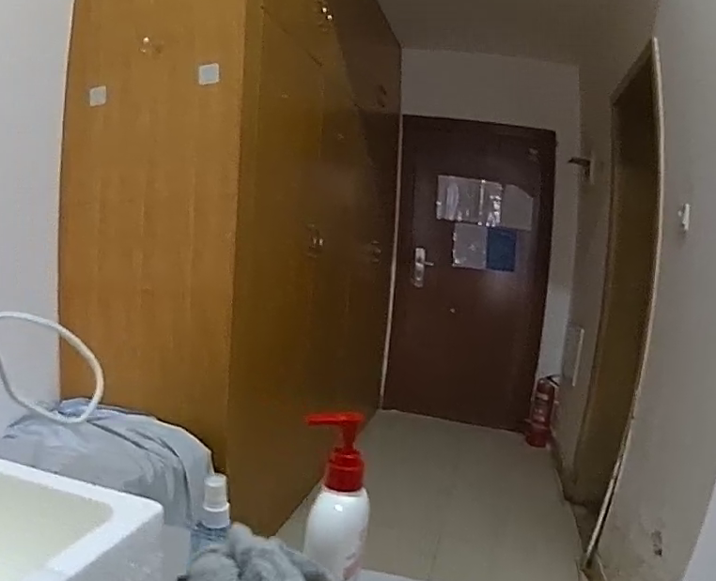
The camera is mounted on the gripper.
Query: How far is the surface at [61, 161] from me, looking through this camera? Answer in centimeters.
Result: approx. 156.4 centimeters
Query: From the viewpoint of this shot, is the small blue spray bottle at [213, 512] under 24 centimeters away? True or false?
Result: false
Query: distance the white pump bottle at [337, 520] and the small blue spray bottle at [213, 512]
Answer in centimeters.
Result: approx. 11.3 centimeters
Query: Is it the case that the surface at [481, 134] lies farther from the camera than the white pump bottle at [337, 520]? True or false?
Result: true
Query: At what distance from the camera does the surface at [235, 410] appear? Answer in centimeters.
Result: approx. 154.7 centimeters
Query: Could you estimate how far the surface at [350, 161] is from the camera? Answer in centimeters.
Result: approx. 263.5 centimeters
